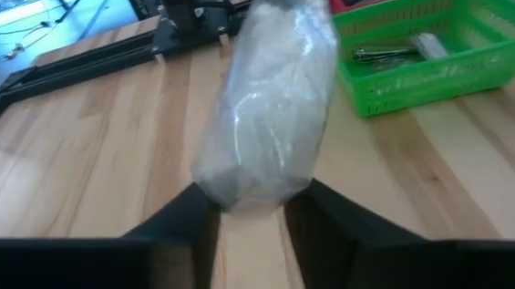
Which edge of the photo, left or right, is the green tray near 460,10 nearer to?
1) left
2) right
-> 2
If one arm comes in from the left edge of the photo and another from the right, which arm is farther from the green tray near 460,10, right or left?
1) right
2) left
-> 2
